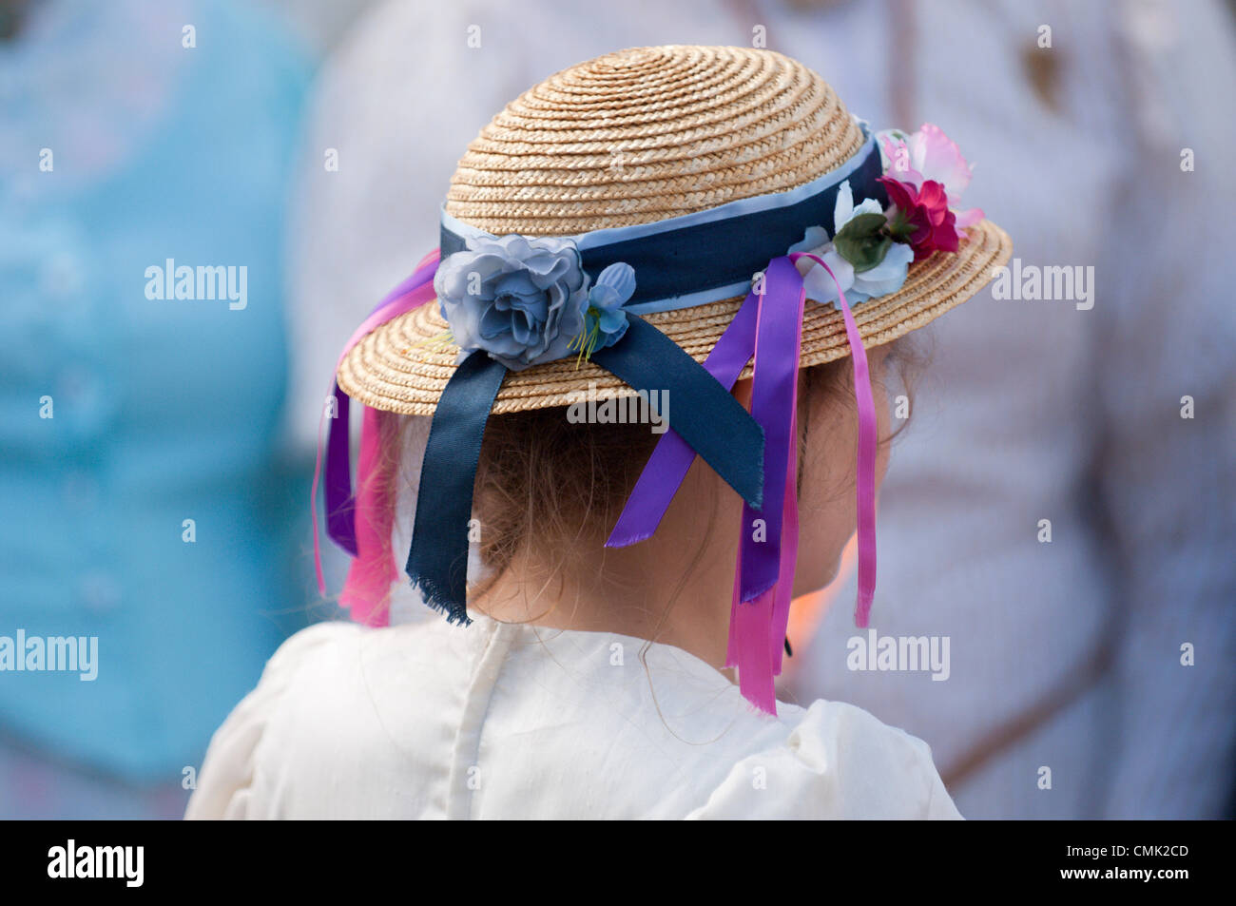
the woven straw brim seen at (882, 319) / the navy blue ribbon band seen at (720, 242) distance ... 7.8 centimeters.
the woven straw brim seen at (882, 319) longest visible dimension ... 29.4 centimeters.
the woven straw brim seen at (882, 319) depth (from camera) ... 61.8 centimeters.
